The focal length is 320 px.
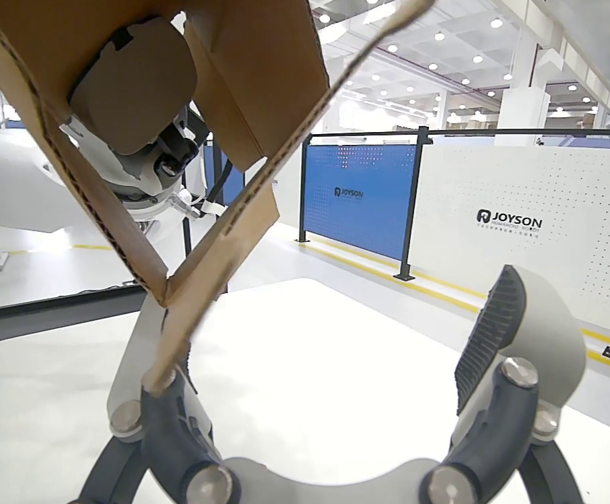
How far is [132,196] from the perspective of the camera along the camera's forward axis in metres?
0.277

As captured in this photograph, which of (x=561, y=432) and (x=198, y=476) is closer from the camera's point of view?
(x=198, y=476)

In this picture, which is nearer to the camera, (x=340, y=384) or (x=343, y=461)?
(x=343, y=461)

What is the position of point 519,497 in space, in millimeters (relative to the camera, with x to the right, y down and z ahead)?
(192, 225, 267)

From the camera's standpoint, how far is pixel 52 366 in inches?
17.30

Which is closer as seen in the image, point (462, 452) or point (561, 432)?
point (462, 452)

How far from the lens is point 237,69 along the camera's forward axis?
135 mm

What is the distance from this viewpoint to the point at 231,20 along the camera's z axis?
4.63 inches

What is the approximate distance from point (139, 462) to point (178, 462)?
22 millimetres

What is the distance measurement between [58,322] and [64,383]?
55.4 centimetres

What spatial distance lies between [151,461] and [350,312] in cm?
56.4

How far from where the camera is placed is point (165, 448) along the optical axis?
7.0cm

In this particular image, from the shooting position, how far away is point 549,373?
72 mm

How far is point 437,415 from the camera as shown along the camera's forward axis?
36.9 cm

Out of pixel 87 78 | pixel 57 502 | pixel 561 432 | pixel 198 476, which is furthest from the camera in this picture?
pixel 561 432

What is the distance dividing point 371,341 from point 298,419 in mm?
193

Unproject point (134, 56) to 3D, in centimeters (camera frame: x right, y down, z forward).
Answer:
(-6.8, -7.7, 13.5)

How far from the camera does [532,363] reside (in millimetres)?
73

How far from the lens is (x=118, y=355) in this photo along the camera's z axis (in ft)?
1.526

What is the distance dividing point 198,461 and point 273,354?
0.433 m

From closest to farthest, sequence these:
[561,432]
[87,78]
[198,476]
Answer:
[198,476], [87,78], [561,432]

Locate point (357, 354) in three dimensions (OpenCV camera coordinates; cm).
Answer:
(7.6, 16.0, 49.0)

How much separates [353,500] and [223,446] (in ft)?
1.079
